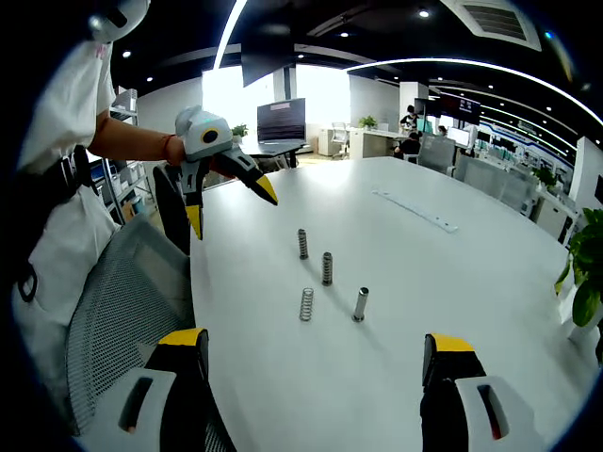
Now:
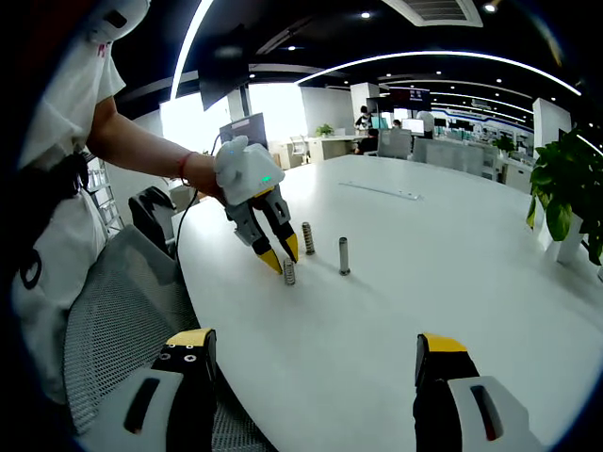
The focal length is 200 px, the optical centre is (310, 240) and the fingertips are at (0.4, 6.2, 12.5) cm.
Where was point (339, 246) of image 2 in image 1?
[359, 296]
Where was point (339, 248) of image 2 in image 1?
[358, 297]
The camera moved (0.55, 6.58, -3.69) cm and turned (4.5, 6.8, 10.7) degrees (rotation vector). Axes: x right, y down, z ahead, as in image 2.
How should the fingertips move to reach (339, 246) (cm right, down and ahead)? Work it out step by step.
Match in image 1: (359, 296)
Lens distortion: small
With the camera's turn undone = (359, 296) rotated by (-4.5, -6.8, -10.7) degrees = (346, 304)
Disparity in y = 304 - 246 = 58 px
Pixels from centre = 304 - 240 = 64 px
Depth = (focal length * move down - pixels from centre * move ahead) / disparity = (200 * 6.58 - 64 * (-3.69)) / 58 = (1316 - (-236.16)) / 58 = 1552.16 / 58 = 26.8 cm
Right of the camera = (x - centre x) * depth / focal length = (339 - 310) * 26.8 / 200 = 3.9 cm
Down from the camera = (y - centre y) * depth / focal length = (246 - 240) * 26.8 / 200 = 0.8 cm
Offset = (right, down, depth) - fingertips = (3.9, 0.8, 26.8) - (0.4, 6.2, 12.5) = (3.5, -5.4, 14.3) cm
Would the fingertips close on that exact spot? no
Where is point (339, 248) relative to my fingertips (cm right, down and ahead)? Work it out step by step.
Match in image 1: (358, 297)
Lens distortion: small
With the camera's turn undone = (358, 297) rotated by (-4.5, -6.8, -10.7) degrees = (346, 305)
Disparity in y = 305 - 248 = 57 px
Pixels from centre = 305 - 240 = 65 px
Depth = (focal length * move down - pixels from centre * move ahead) / disparity = (200 * 6.58 - 65 * (-3.69)) / 57 = (1316 - (-239.85)) / 57 = 1555.85 / 57 = 27.3 cm
Right of the camera = (x - centre x) * depth / focal length = (339 - 310) * 27.3 / 200 = 4.0 cm
Down from the camera = (y - centre y) * depth / focal length = (248 - 240) * 27.3 / 200 = 1.1 cm
Offset = (right, down, depth) - fingertips = (4.0, 1.1, 27.3) - (0.4, 6.2, 12.5) = (3.6, -5.1, 14.8) cm
Would the fingertips close on that exact spot? no
